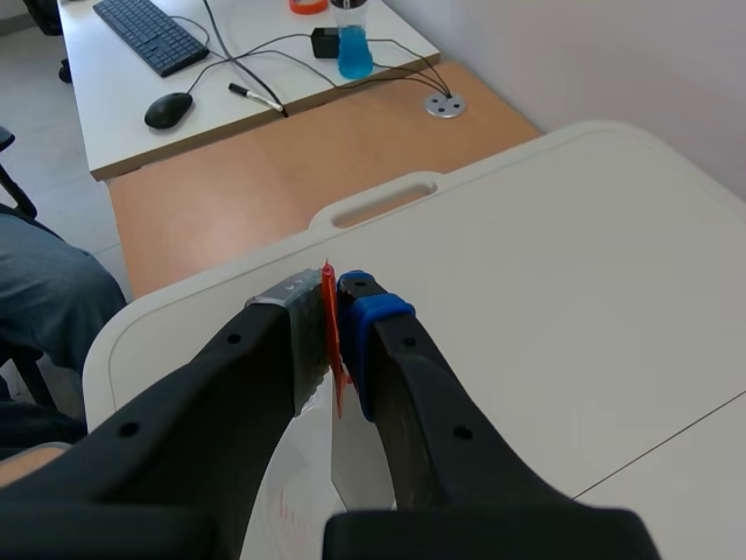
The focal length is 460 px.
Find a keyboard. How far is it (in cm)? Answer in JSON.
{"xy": [153, 35], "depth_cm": 98.1}
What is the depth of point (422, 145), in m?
0.772
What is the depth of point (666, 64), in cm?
53.6
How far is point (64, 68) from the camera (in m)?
2.095
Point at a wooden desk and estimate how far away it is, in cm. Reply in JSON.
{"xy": [269, 153], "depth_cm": 78.1}
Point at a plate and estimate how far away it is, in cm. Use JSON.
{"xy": [294, 495], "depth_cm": 28.1}
